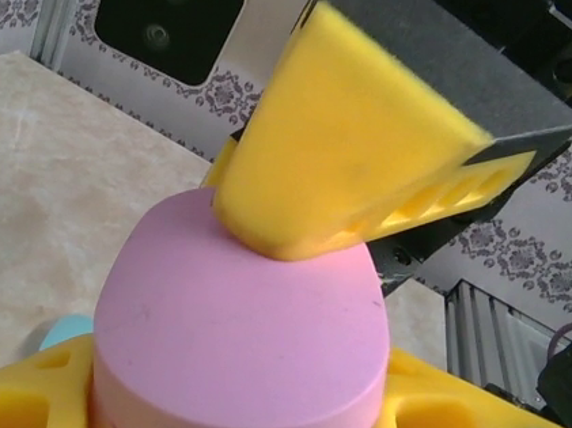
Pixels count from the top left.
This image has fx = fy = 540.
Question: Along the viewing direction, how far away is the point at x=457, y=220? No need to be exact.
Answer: The point at x=457, y=220 appears at a camera distance of 15 cm.

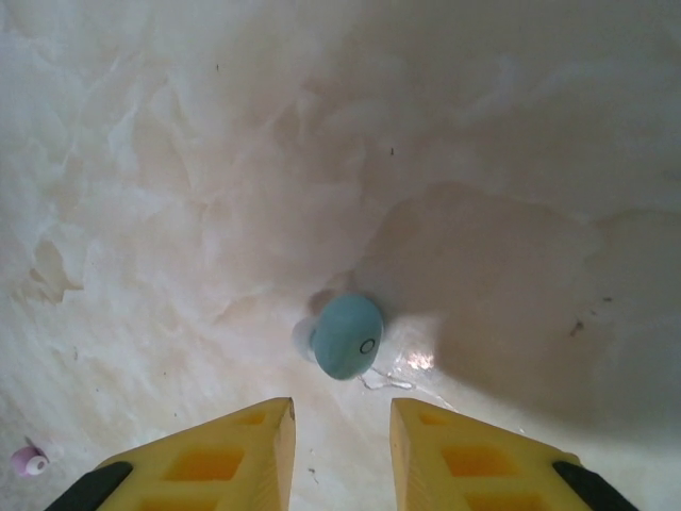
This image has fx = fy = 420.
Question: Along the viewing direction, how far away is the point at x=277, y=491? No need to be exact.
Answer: The point at x=277, y=491 appears at a camera distance of 7 cm.

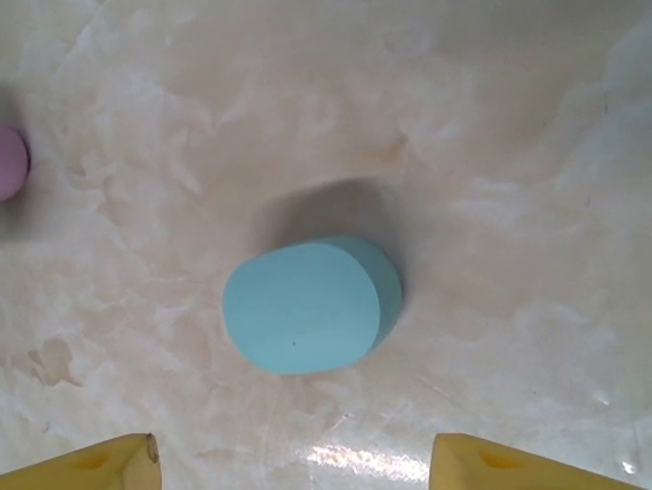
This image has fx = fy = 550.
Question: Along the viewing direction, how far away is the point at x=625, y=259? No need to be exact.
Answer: The point at x=625, y=259 appears at a camera distance of 15 cm.

